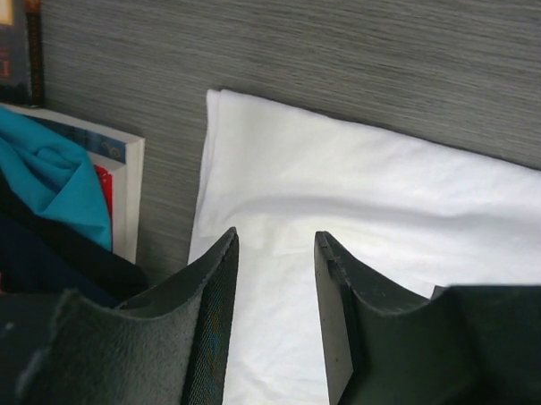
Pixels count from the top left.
Q: Between the white cloth at 430,213 and the image centre, which has the larger pixel x-coordinate, the object or the centre?
A: The object.
Q: If this photo were mirrored left to right, would the book at 21,24 end up on the right half?
A: Yes.
Q: Would a small rightward step of the gripper, as seen by the wrist camera, shrink its side-to-side gap to the book at 21,24?
A: No.
